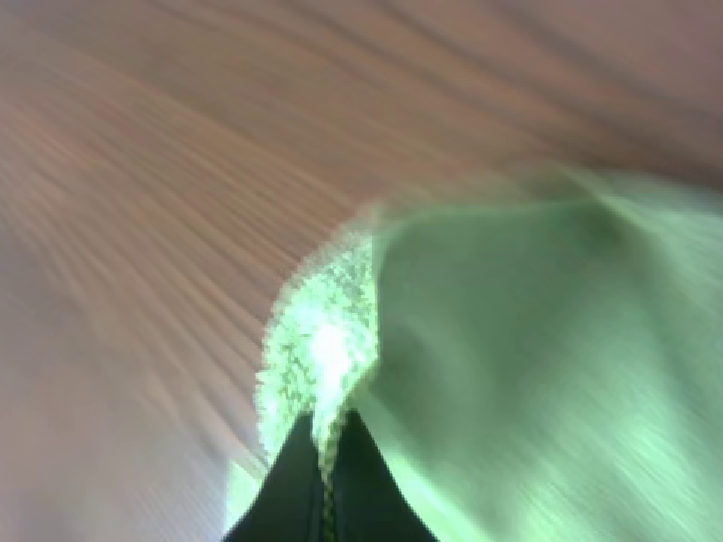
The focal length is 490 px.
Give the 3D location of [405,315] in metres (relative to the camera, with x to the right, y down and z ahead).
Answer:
(0.016, 0.016, 0.183)

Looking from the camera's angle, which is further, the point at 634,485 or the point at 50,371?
the point at 50,371

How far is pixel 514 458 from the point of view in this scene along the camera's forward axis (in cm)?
16.5

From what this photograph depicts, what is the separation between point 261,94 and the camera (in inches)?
9.42

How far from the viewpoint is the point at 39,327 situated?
298 millimetres

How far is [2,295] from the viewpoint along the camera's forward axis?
32.4 centimetres

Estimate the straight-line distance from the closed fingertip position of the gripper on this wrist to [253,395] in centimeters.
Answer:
13.1

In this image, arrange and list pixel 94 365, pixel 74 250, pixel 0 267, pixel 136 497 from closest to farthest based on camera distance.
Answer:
pixel 136 497 → pixel 94 365 → pixel 74 250 → pixel 0 267

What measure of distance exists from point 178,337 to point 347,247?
0.105 m

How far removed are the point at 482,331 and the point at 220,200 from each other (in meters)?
0.144

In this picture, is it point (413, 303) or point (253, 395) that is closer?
point (413, 303)

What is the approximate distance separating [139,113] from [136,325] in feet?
0.417

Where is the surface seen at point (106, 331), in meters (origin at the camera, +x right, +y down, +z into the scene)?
(-0.147, 0.035, 0.269)

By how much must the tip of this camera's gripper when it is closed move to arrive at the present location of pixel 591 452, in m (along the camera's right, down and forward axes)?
(0.080, 0.022, 0.064)

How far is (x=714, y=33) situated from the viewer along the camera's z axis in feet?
0.520

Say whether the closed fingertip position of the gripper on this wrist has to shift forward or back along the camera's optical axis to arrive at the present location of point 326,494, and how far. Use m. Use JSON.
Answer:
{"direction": "back", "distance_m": 0.028}

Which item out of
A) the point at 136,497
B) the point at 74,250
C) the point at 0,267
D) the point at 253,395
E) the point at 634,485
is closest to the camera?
the point at 634,485

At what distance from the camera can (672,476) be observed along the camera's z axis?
14.9cm

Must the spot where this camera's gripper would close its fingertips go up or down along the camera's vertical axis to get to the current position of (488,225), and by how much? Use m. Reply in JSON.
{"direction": "up", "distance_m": 0.051}

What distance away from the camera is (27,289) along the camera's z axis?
31.0cm

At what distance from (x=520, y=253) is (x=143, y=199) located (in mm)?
206

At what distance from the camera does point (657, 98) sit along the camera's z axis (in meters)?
0.163

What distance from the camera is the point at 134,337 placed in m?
0.257

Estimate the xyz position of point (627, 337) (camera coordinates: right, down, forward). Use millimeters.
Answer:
(82, 21, 158)

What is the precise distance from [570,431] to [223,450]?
0.146 m

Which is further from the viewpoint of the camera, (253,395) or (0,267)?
(0,267)

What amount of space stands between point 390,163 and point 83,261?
206 mm
